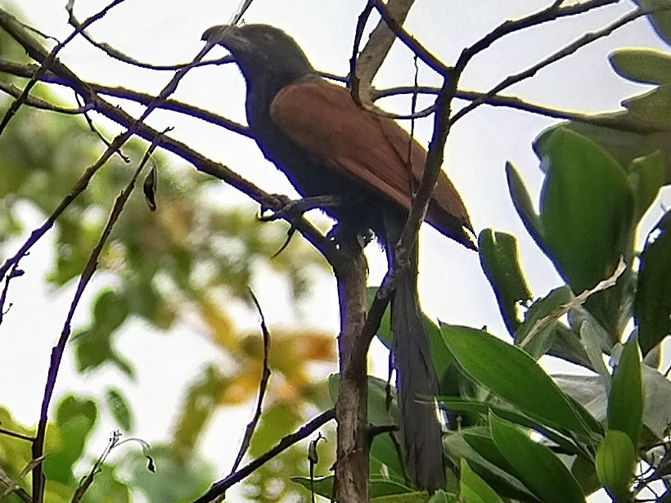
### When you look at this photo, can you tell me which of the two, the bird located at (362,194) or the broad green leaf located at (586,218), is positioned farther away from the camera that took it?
The bird.

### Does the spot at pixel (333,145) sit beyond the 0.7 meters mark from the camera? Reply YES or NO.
YES.

